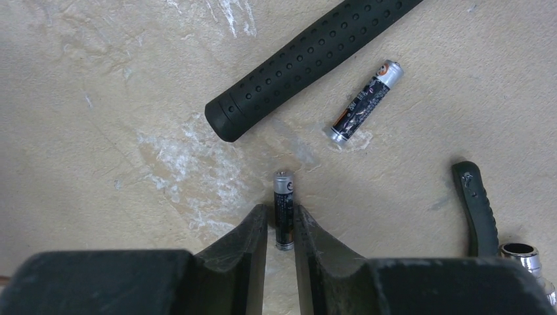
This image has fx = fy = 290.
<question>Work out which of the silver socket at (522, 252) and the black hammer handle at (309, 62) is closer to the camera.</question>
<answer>the black hammer handle</answer>
